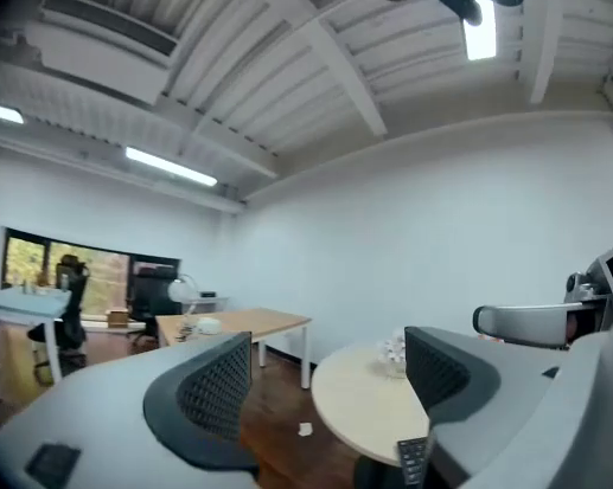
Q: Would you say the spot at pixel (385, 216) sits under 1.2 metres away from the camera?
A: No.
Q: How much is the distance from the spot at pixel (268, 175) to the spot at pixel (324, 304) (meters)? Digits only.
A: 2.09
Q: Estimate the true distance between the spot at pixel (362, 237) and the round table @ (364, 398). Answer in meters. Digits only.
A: 1.55
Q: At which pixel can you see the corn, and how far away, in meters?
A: Not in view.
